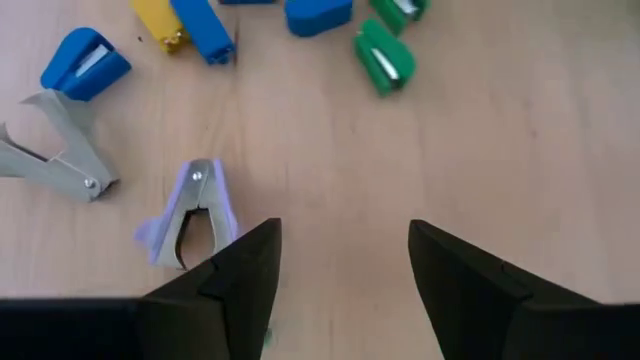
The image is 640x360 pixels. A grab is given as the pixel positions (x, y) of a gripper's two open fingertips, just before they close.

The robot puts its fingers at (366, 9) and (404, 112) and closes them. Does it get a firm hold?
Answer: Yes

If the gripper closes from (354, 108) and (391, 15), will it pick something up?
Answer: No

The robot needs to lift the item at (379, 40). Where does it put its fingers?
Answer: [[326, 77], [434, 45]]

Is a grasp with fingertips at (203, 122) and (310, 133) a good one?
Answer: No

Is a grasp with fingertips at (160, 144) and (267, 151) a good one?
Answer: No

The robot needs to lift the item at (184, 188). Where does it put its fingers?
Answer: [[149, 207], [261, 216]]

